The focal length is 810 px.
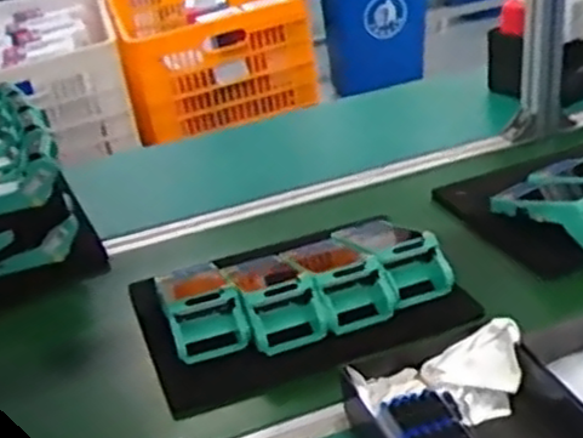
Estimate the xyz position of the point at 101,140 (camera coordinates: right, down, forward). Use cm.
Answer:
(-40.9, -16.9, 173.3)

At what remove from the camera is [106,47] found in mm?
1738

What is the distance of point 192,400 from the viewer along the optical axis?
2.570 ft

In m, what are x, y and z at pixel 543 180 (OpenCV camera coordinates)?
(0.332, -0.051, 1.076)

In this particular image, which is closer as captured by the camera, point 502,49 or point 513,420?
point 513,420

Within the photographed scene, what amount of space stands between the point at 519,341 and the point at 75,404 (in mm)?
427

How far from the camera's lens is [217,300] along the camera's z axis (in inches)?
33.02

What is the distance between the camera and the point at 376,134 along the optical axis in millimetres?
1462

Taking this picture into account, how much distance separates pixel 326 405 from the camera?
0.765 meters

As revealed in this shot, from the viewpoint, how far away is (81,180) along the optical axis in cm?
128.4

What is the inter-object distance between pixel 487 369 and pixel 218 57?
1.321 m

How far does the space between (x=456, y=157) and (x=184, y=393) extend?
0.631 metres

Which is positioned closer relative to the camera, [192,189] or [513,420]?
[513,420]

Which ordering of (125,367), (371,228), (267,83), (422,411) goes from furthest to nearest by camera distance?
(267,83) → (371,228) → (125,367) → (422,411)

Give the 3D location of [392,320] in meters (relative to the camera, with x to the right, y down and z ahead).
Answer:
(0.106, 0.108, 0.856)

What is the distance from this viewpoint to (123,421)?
76.3 cm

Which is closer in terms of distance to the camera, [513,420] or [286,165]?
[513,420]

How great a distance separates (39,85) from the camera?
1661 millimetres

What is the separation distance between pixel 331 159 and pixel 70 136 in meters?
0.594

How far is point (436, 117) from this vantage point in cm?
144.6

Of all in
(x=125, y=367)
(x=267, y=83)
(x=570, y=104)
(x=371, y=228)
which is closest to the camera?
(x=125, y=367)

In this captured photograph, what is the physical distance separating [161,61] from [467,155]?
854 mm

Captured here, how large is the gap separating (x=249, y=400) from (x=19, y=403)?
22.5 centimetres
